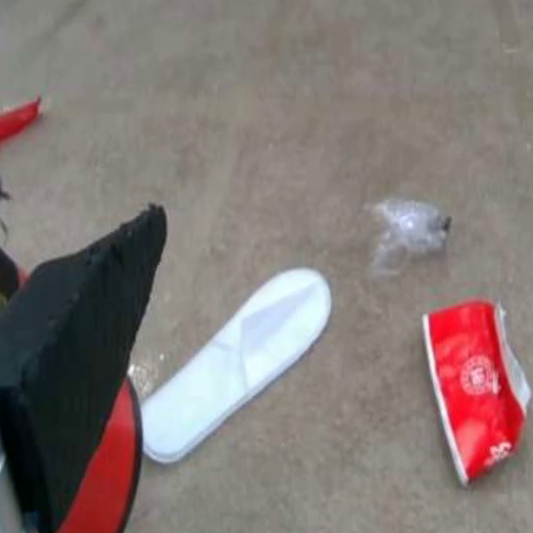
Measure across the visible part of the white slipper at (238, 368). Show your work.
Actual span ≈ 9.1 cm
Edges: (210, 339), (260, 392)
Span in pixels = √((260 − 210)² + (392 − 339)²) = 73 px
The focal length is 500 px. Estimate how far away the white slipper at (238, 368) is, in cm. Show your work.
Distance = focal length × actual span / span in pixels = 500 × 9.1 / 73 = 62.3 cm
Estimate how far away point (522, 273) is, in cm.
68.1
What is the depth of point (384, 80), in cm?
101.0
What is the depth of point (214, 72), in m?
1.09
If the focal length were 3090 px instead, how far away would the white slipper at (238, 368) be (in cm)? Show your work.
Distance = focal length × actual span / span in pixels = 3090 × 9.1 / 73 = 385.2 cm
